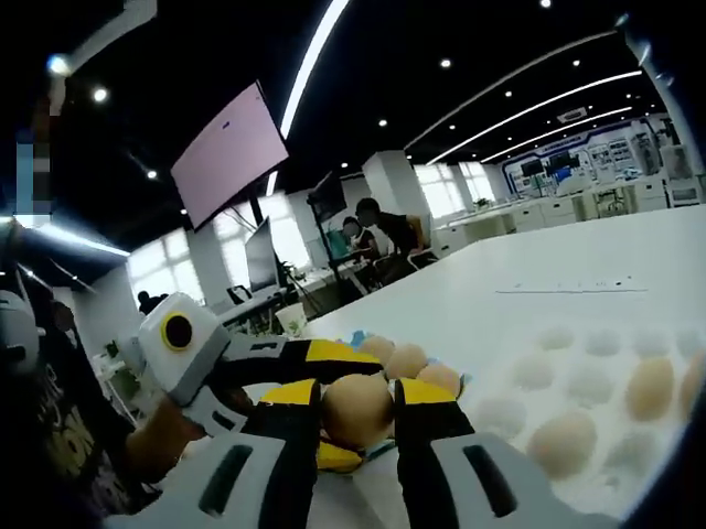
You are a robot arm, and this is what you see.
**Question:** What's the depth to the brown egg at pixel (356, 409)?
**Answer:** Estimated at 8.7cm.

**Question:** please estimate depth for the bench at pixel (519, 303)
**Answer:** Somewhere near 30.0cm.

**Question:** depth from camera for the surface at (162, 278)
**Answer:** The camera is 362.1cm from the surface at (162, 278).

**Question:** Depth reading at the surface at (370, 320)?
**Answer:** It's about 52.3cm away.

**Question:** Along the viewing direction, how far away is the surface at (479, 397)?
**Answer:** Somewhere near 13.7cm.

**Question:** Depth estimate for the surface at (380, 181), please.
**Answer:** Maybe 428.5cm.

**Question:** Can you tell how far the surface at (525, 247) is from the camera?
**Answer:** Looks like 57.4cm.

